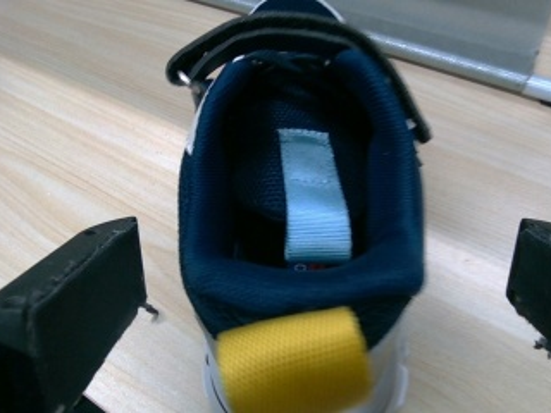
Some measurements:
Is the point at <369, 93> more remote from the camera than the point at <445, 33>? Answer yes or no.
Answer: No.
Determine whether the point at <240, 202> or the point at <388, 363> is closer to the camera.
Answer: The point at <240, 202> is nearer.
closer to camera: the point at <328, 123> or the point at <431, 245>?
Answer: That would be the point at <328, 123>.
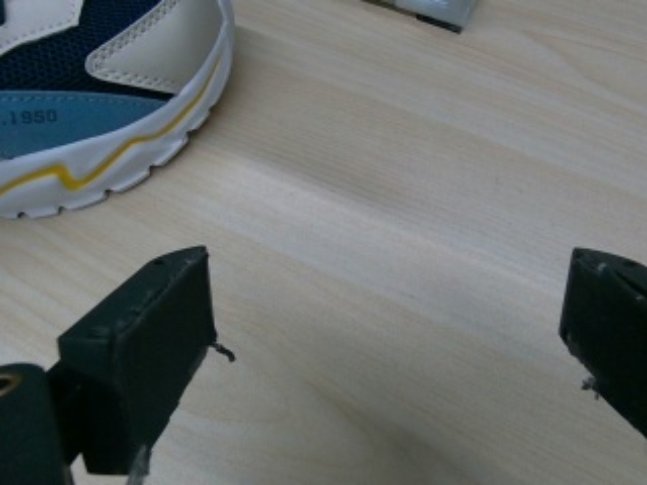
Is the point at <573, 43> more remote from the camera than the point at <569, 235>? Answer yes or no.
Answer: Yes.
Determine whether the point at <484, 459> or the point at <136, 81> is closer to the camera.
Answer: The point at <484, 459> is nearer.
